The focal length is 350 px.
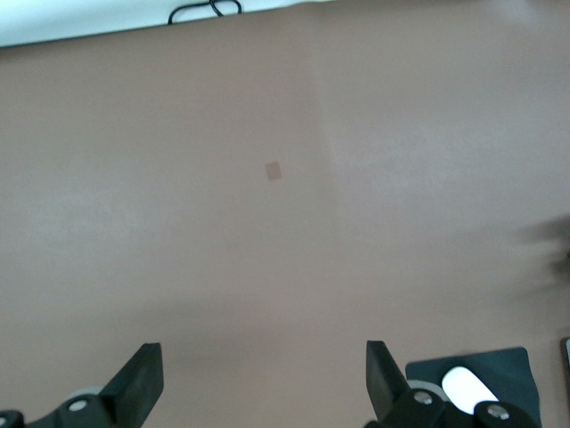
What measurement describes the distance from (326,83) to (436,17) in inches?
8.81

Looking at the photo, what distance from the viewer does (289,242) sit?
594 millimetres

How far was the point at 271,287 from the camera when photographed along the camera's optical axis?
1.945 ft

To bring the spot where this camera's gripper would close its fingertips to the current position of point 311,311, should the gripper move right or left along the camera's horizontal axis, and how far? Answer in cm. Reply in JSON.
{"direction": "right", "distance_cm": 5.0}

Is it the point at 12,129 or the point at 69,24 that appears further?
the point at 12,129

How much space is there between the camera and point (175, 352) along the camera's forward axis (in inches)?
23.39

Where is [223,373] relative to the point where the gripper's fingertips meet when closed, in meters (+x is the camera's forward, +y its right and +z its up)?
(0.427, -0.101, -0.205)

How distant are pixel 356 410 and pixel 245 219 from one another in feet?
1.236

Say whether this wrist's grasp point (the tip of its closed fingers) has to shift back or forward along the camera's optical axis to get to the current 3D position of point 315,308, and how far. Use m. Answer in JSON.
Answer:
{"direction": "forward", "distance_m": 0.426}

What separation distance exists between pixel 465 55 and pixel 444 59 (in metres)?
0.036

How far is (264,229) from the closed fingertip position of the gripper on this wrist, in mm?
434

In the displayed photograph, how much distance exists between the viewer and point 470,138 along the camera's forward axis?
590 millimetres

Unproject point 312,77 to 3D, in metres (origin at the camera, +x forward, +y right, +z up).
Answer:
(0.598, 0.042, 0.244)

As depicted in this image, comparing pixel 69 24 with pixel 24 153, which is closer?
pixel 69 24

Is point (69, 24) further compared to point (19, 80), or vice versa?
point (19, 80)

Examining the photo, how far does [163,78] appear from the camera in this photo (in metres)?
0.604

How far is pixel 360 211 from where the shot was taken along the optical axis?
0.592 m

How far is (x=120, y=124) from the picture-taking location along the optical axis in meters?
0.605

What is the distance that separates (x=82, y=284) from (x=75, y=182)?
18.1 cm

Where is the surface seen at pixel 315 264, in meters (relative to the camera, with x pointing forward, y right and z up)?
(0.592, 0.048, -0.079)

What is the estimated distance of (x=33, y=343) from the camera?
0.601 m

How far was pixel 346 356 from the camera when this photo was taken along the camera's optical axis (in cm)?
58.7

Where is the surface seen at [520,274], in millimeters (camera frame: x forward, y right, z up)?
(583, 397, -96)

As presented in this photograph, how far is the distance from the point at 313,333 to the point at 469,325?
0.267m

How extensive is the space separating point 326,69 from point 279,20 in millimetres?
121
